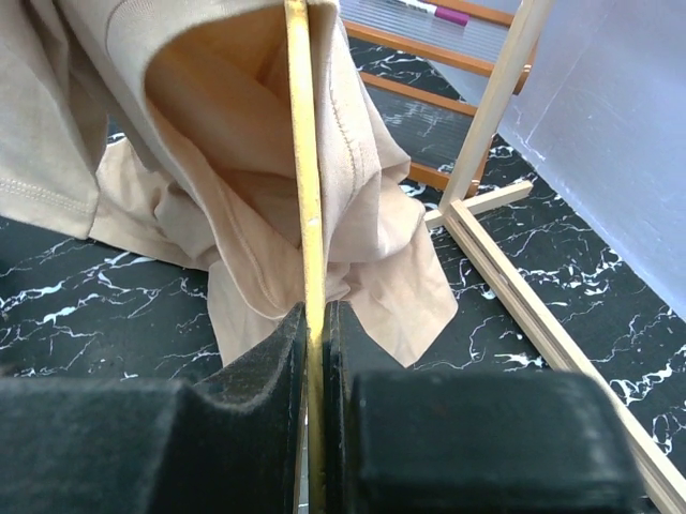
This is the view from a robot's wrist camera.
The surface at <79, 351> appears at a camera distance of 16 inches.
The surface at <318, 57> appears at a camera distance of 5 inches.
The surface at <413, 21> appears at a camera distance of 20 inches.
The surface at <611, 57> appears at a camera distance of 19 inches.
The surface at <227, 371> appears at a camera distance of 3 inches.
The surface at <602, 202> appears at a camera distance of 21 inches.
